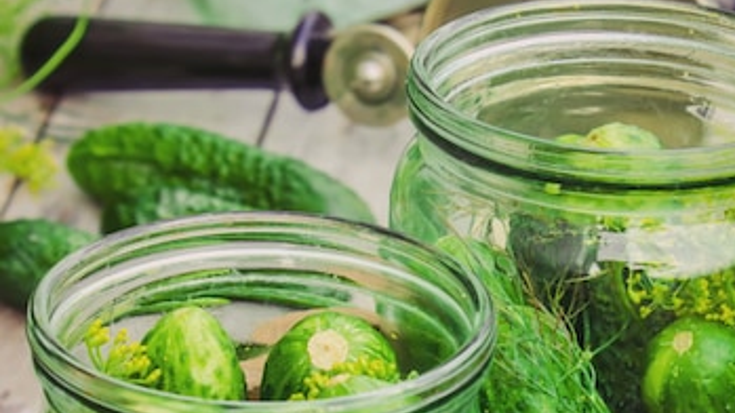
What depth would a depth sensor at the camera report for the jar neck at pixel 247,285?
A. 32.9 centimeters
B. 64.7 centimeters
B
depth of the tall glass jar with pickles at pixel 645,315
A. 106.1 centimeters
B. 63.8 centimeters
B
